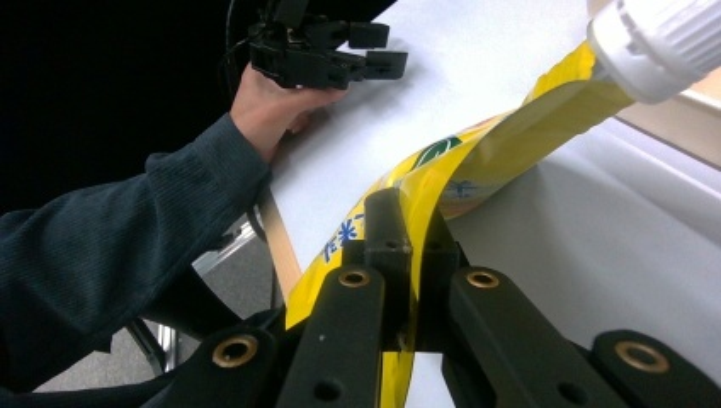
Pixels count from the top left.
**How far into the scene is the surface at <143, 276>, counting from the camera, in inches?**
14.0 inches.

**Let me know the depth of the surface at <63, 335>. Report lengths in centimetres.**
35.5 centimetres.

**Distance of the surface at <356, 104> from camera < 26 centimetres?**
No.

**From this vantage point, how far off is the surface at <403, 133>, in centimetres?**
31.6 centimetres.

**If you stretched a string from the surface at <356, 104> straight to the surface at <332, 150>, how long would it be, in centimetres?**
5.9 centimetres.

